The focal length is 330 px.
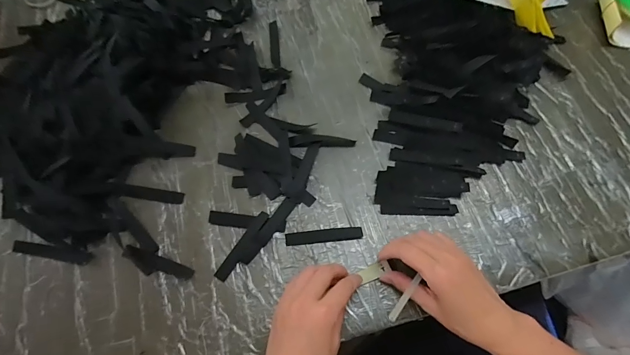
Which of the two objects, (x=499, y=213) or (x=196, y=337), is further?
(x=499, y=213)

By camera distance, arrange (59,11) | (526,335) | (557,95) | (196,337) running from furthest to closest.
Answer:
1. (59,11)
2. (557,95)
3. (196,337)
4. (526,335)

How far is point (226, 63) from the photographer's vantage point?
51.2 centimetres

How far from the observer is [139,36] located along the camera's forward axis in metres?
0.444

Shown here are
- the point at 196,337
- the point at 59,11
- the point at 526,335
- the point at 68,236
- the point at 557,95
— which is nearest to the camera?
the point at 526,335

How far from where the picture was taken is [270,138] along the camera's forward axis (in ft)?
1.494

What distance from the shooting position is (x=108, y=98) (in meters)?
0.433

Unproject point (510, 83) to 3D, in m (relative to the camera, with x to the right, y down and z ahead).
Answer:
(0.266, -0.128, 0.455)

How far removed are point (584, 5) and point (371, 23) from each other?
1.103ft

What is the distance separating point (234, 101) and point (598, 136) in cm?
49.4

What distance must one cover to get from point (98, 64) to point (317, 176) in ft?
1.071

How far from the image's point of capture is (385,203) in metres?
0.414

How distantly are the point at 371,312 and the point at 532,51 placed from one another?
1.379ft

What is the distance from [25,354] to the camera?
0.360 meters

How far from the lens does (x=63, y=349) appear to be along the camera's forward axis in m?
0.360

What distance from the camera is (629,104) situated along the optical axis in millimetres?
457

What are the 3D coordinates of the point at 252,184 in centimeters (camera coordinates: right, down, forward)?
(-8.1, 0.9, 43.1)

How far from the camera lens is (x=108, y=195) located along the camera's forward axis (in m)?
0.422

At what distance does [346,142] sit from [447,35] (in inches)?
8.58

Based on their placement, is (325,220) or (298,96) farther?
(298,96)

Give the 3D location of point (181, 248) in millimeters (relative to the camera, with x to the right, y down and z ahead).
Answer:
(-161, 86, 401)

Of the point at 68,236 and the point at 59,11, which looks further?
the point at 59,11

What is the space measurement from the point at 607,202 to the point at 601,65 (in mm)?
218
